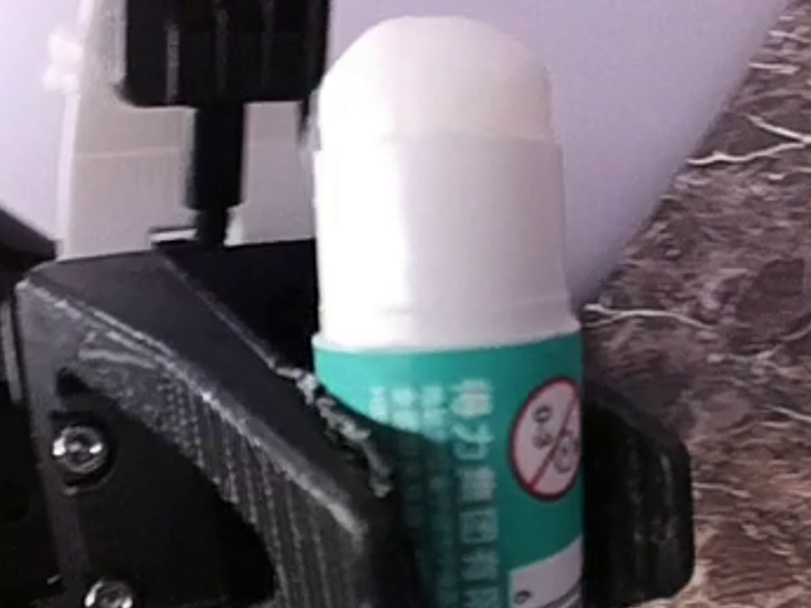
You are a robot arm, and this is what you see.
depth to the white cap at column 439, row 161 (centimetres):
6
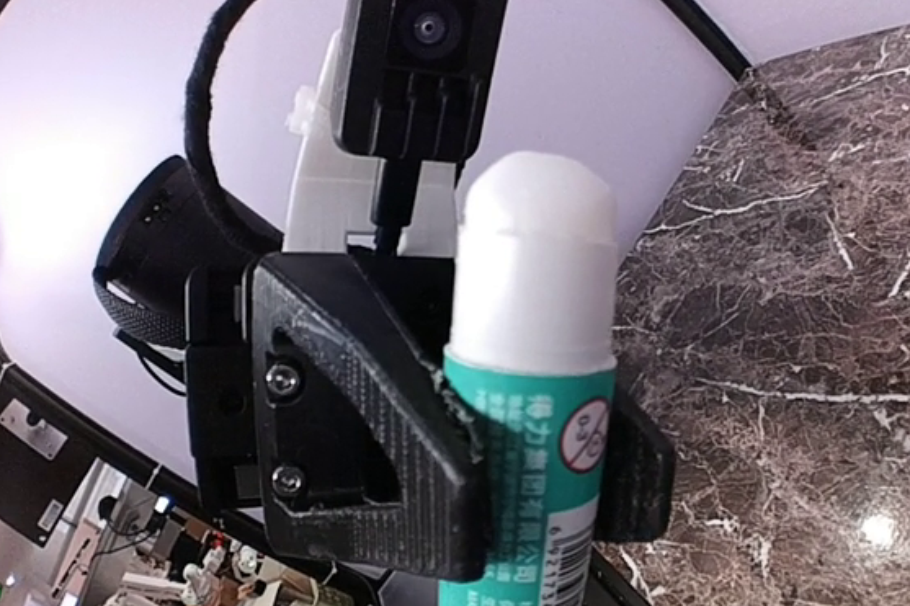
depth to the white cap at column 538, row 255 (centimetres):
6
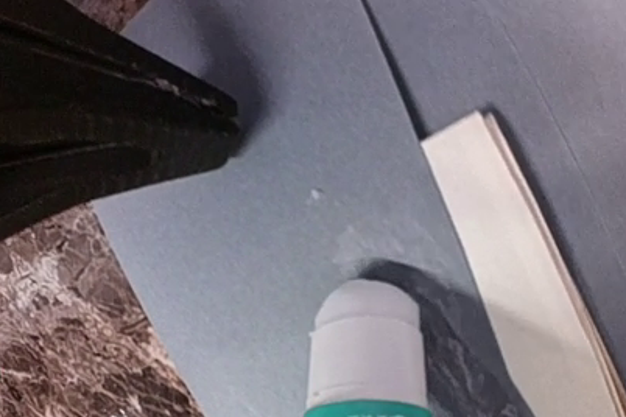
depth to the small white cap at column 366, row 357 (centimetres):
9
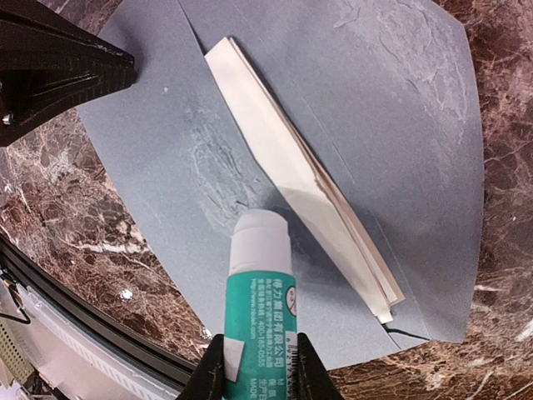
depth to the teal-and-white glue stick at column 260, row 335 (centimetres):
7
